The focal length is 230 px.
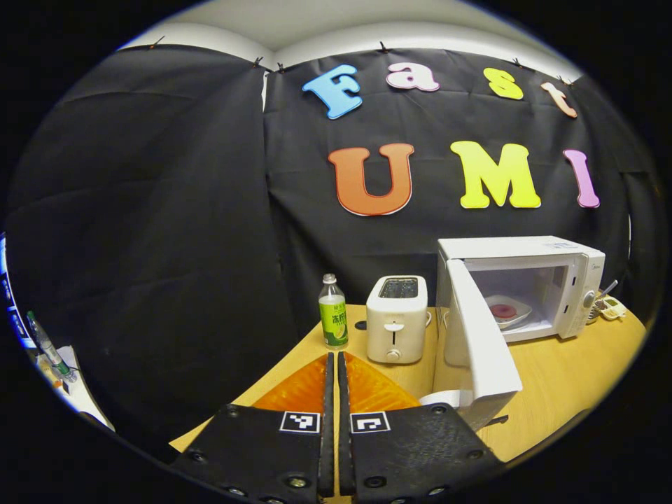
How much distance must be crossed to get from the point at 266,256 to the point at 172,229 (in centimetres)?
35.0

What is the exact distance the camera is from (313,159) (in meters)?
0.761

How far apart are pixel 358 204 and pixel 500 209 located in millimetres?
520

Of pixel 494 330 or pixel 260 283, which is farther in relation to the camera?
pixel 260 283

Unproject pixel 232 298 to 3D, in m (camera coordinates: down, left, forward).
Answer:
(0.175, 0.346, 0.678)

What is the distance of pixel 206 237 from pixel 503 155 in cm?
107.0

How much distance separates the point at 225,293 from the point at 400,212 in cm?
65.8

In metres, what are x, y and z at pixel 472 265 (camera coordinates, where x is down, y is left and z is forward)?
(0.027, -0.245, 0.350)

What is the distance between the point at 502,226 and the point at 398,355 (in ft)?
2.044

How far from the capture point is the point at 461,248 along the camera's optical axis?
0.438 metres

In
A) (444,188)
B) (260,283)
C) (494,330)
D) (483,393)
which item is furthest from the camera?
(260,283)

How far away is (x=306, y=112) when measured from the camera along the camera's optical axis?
0.737 metres

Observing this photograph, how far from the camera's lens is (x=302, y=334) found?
2.966 feet

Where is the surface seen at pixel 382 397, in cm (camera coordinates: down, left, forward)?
(7.6, -2.1, 8.1)

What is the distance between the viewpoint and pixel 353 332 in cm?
55.7

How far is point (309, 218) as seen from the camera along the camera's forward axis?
779 millimetres

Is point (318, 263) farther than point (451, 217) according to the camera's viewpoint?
Yes

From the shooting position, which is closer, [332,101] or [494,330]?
[494,330]

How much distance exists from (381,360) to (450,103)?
983 mm

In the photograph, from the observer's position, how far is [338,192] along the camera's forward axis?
2.494 ft

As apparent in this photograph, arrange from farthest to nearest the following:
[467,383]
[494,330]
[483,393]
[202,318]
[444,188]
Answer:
[444,188], [202,318], [494,330], [467,383], [483,393]

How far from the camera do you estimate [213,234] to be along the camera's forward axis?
62.8 cm

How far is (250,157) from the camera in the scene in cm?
70.3
